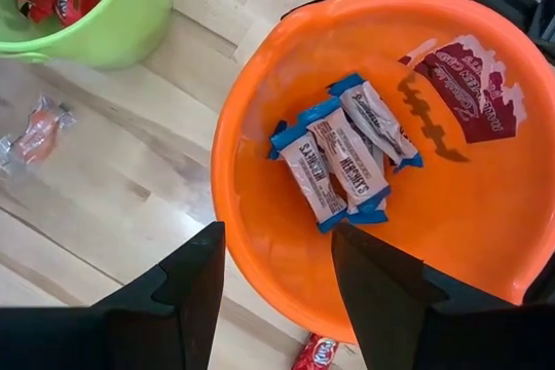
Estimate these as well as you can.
Prompt: Left/right offset of the orange plastic bucket at column 479, row 207 with respect to the end effector, in meters?
Response: Right 0.120 metres.

Prompt: how far should the hand go to the side and up or down to be in front of the green bucket at column 111, row 39
Report lengths in meters.
Response: Left 0.100 metres; up 0.067 metres.

Prompt: Tell me the along-axis distance from the gripper's tips to the green bucket at column 111, row 39. Report lengths in meters.
Response: 0.128 metres.

Prompt: Tool tip moves 0.04 metres along its heading. Still short of the orange plastic bucket at column 479, row 207 afterwards? Return a boolean.
Response: True

